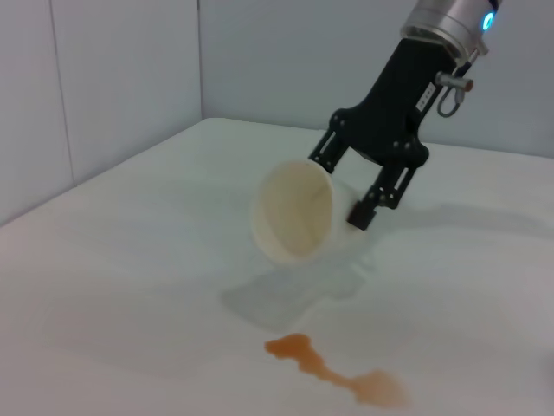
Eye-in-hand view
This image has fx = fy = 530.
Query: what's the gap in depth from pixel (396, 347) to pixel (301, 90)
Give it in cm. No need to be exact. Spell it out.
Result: fifty centimetres
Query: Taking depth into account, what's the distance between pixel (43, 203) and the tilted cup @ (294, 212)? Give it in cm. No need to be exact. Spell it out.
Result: thirty-two centimetres
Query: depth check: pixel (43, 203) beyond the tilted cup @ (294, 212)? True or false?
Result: true
